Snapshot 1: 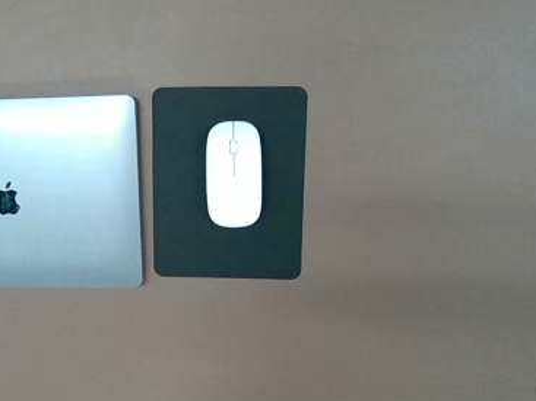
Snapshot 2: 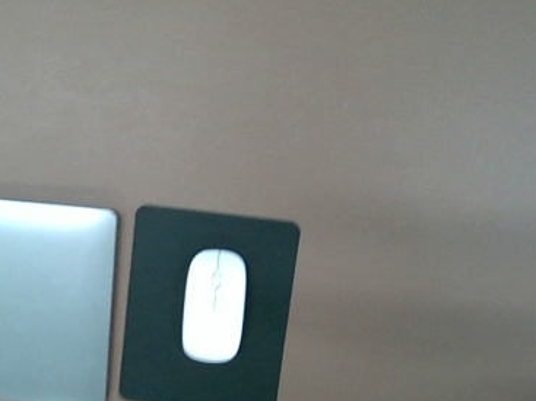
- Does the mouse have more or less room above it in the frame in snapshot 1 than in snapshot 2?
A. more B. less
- B
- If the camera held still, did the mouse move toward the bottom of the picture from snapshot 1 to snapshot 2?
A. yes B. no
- A
